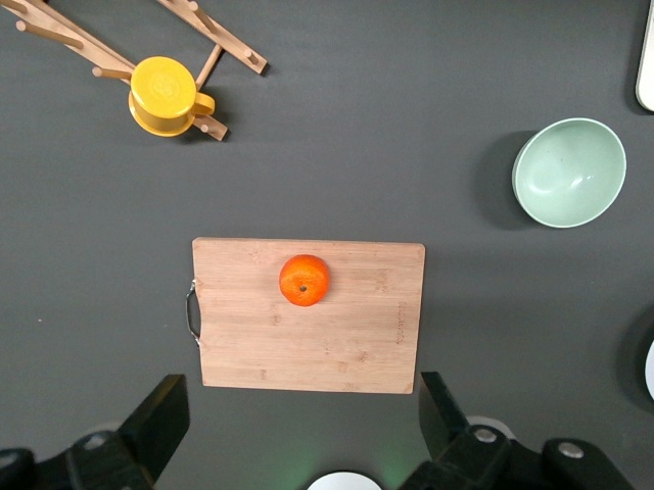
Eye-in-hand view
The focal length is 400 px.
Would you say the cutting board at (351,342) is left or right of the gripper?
I'm going with right.
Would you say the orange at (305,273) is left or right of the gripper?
I'm going with left.
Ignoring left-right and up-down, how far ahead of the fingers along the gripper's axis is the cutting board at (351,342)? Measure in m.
Approx. 0.422 meters.
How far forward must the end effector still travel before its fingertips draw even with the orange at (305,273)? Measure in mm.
The orange at (305,273) is 352 millimeters ahead.
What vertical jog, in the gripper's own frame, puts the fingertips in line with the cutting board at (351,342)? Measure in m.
Shift 0.115 meters down.
